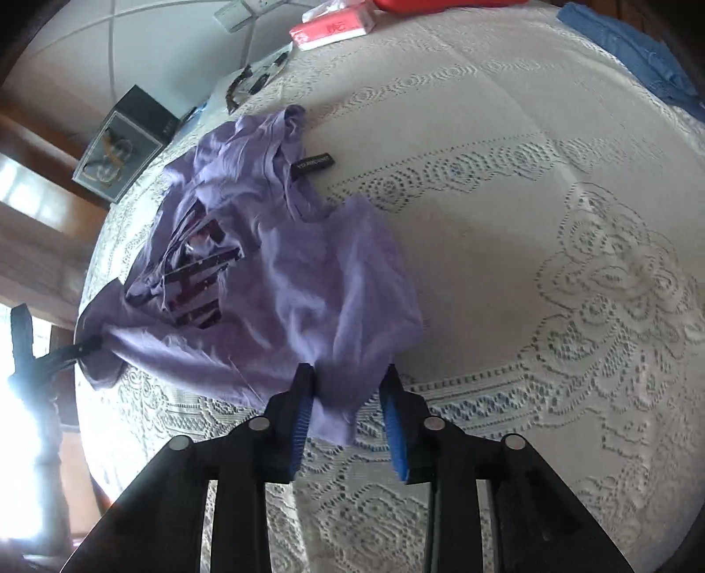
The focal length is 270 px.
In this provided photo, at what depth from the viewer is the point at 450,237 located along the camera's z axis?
14.2 centimetres

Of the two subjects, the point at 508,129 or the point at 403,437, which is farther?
the point at 508,129

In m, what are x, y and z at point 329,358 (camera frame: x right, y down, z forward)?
(-0.008, 0.027, 0.123)

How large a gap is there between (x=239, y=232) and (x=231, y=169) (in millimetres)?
78

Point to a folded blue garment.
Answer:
[638, 57]

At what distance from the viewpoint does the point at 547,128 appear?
128 millimetres

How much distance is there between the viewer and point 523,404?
0.105m

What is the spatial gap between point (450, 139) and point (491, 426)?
0.183 metres

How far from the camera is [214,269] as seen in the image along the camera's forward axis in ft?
0.649

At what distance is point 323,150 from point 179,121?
0.577m

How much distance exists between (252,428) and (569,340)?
146mm

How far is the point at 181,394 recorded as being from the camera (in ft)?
0.654

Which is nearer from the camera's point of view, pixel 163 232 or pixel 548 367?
pixel 548 367

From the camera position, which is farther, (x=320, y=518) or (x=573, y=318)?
(x=320, y=518)

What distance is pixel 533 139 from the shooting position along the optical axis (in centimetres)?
13.2

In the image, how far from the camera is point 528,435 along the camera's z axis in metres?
0.099

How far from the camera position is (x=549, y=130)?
0.127 metres

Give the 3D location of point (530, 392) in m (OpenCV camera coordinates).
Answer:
(0.090, 0.045, 0.105)
